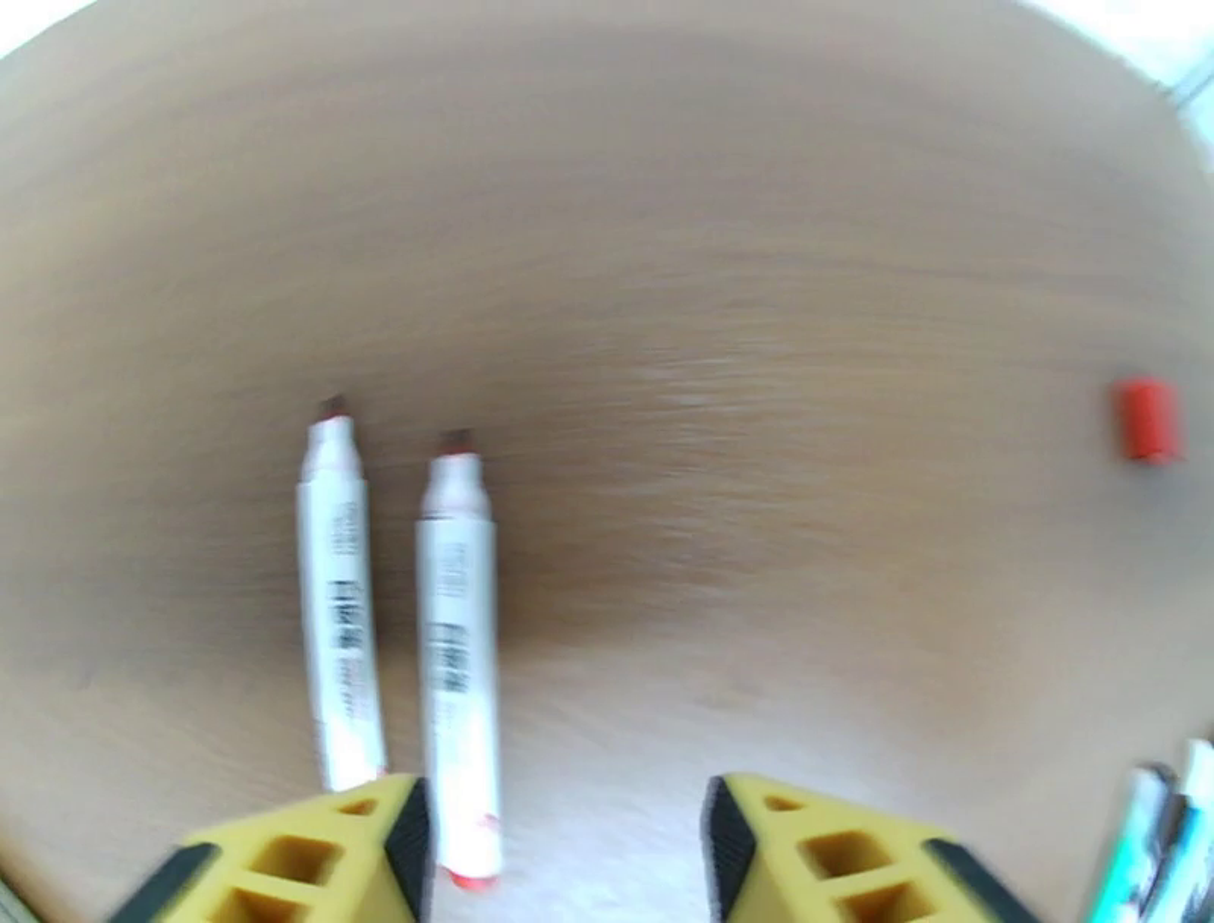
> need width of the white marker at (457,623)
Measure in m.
0.019m
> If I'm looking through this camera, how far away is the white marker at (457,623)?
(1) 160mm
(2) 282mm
1
